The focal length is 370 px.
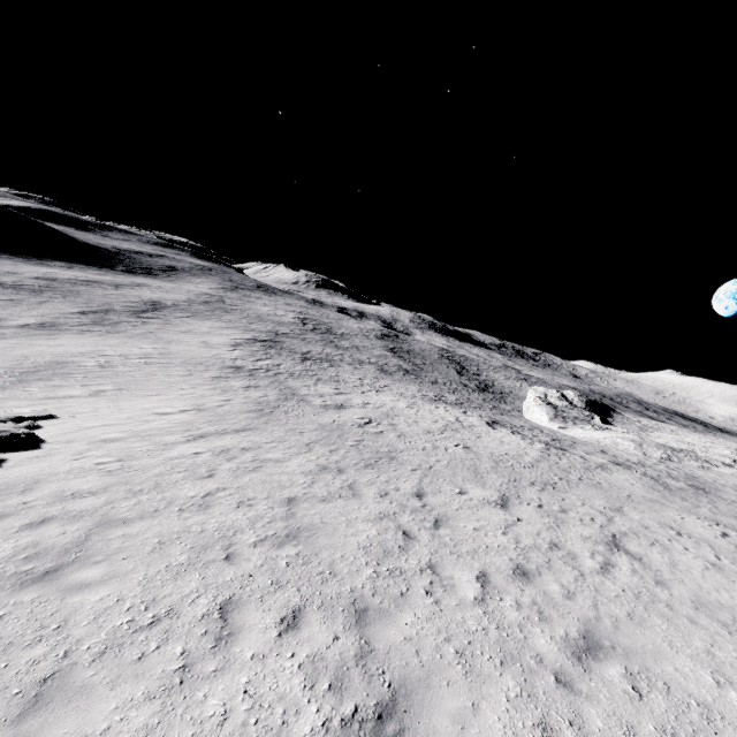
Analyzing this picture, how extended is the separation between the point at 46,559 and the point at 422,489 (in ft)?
30.8

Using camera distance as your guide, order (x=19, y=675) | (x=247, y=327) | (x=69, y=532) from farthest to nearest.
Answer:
(x=247, y=327) → (x=69, y=532) → (x=19, y=675)

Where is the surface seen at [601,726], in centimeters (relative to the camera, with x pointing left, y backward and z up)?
(-307, -484, -470)

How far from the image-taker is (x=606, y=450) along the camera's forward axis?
29750 mm

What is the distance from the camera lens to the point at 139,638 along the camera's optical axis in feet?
17.1

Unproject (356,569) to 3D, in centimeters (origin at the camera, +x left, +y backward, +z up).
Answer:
(24, -737, -402)

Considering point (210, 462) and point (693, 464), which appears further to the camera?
point (693, 464)

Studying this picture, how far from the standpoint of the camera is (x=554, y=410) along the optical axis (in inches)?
1861

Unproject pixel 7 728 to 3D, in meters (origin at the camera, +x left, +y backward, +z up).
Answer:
(3.87, -3.95, -3.86)

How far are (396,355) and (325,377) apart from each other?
1445 inches

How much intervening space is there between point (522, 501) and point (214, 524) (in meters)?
9.88

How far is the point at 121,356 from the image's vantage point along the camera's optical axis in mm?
31719

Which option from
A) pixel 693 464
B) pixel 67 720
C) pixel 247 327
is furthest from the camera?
pixel 247 327

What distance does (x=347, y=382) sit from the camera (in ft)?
124

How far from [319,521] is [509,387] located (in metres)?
73.8

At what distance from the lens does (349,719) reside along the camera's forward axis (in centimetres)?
445

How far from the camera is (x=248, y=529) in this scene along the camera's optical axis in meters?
8.26

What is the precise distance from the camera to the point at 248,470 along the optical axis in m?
11.6

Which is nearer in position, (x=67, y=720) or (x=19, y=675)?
(x=67, y=720)

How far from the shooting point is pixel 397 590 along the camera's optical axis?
273 inches

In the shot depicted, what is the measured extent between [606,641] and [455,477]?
7.77 m

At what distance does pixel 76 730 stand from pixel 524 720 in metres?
5.28
